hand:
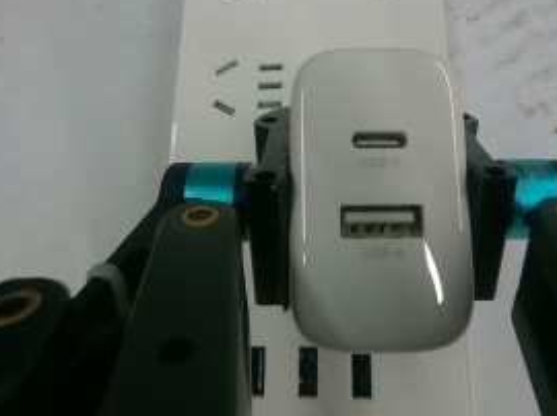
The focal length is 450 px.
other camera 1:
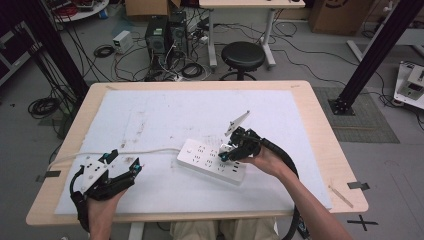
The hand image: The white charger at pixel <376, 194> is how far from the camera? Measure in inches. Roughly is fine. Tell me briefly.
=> Depth: 3in.
